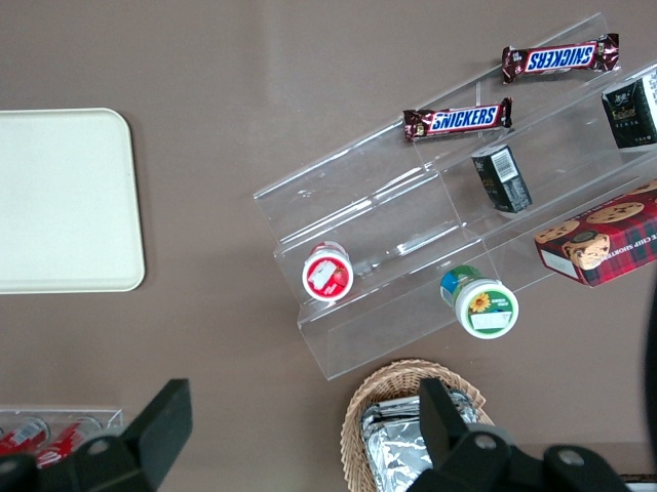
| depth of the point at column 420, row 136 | 525 millimetres |
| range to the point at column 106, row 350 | 616 millimetres |
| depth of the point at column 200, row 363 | 615 millimetres |
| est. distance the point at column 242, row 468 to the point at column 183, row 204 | 422 millimetres |
